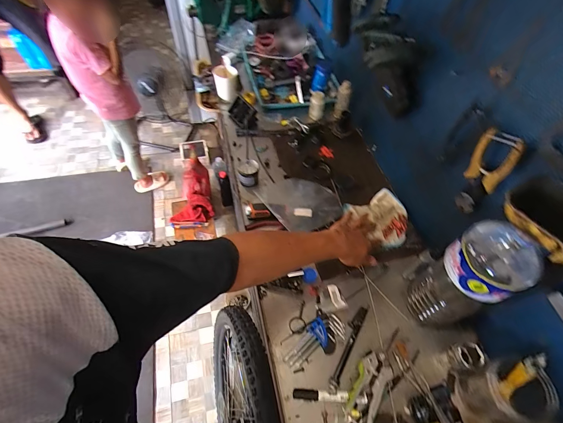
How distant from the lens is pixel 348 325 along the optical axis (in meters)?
0.588

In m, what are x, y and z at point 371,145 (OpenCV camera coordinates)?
(0.260, -0.190, 0.848)

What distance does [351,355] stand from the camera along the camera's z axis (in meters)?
0.553

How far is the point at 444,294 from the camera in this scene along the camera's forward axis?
0.520 meters

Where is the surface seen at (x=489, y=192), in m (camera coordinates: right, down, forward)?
(0.355, -0.032, 0.502)

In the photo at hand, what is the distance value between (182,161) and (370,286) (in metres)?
1.482

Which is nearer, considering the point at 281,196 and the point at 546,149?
the point at 546,149

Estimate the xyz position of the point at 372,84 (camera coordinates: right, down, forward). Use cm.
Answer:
(24.6, -34.2, 79.5)

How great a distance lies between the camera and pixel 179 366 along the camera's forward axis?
127.0cm

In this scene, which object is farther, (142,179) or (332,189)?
(142,179)

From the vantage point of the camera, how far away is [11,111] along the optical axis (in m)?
1.899

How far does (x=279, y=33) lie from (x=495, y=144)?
33.93 inches

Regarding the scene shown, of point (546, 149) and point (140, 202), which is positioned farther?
point (140, 202)

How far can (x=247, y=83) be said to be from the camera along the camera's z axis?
40.68 inches

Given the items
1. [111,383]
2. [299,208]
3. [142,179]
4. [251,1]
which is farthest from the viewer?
[142,179]

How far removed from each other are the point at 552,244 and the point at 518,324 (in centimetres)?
27.8

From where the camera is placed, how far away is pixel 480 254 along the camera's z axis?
43.0 cm

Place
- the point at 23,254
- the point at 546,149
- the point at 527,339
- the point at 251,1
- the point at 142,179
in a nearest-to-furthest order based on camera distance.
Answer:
the point at 23,254 < the point at 546,149 < the point at 527,339 < the point at 251,1 < the point at 142,179

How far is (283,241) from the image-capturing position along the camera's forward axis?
17.72 inches

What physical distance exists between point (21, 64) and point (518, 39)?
102.13 inches

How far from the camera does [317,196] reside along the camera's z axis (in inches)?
28.18

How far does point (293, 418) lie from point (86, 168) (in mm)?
1860

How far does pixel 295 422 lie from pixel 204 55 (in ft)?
4.005
